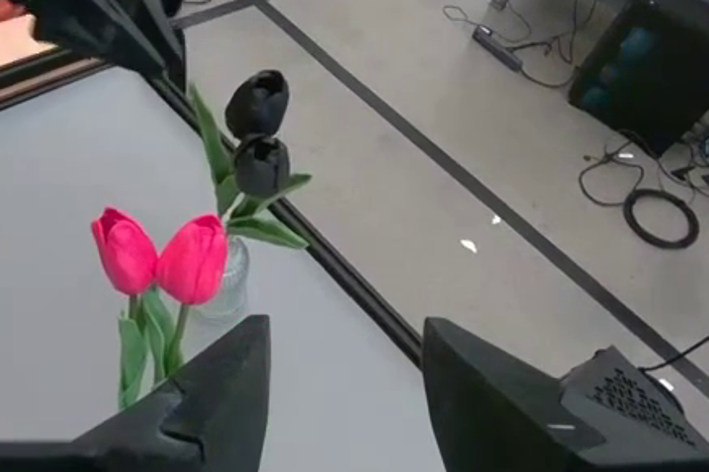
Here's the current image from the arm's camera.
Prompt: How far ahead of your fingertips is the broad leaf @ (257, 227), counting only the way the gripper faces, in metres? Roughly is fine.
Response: 0.26

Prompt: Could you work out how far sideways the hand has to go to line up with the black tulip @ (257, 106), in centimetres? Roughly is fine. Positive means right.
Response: -4

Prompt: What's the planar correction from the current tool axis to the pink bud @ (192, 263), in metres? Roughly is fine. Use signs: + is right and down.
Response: (-0.06, 0.04)

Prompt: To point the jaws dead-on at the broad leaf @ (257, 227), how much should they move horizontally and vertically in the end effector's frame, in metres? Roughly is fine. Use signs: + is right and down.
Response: (-0.04, 0.06)

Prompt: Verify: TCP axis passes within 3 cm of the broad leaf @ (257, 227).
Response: Nope.

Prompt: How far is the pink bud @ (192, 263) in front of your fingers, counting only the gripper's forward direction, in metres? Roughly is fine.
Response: 0.14

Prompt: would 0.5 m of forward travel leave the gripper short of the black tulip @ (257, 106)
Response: Nope.

